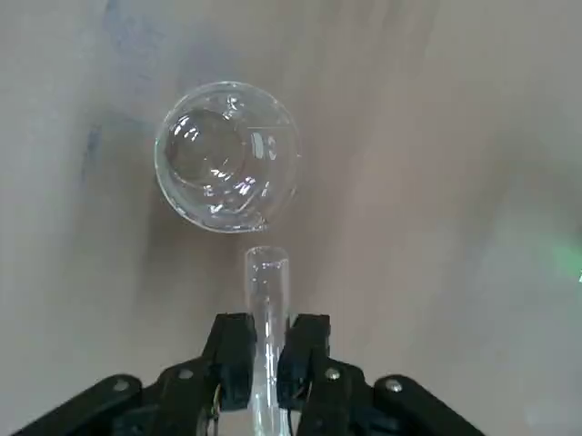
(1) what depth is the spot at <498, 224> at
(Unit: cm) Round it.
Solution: 41 cm
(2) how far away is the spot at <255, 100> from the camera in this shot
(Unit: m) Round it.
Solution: 0.27 m
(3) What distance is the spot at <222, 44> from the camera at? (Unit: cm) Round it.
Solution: 25 cm
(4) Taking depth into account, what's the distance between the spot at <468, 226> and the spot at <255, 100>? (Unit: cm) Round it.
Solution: 28 cm
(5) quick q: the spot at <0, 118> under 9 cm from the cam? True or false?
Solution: false
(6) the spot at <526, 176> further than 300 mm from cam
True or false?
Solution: true
